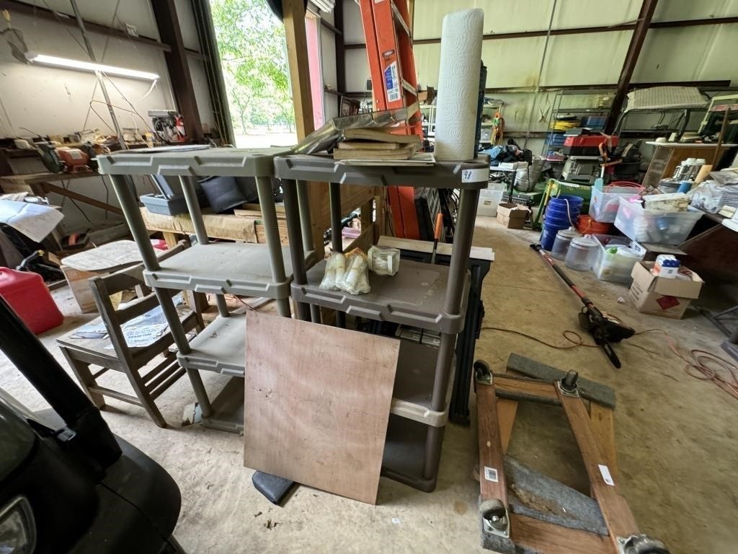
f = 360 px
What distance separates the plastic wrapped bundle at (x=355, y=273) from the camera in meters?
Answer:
around 0.94 m
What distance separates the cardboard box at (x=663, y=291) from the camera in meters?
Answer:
around 1.74 m
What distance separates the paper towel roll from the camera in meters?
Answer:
around 0.77 m
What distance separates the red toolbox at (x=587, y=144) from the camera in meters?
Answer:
around 3.05 m
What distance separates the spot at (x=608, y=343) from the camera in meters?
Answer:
around 1.57 m
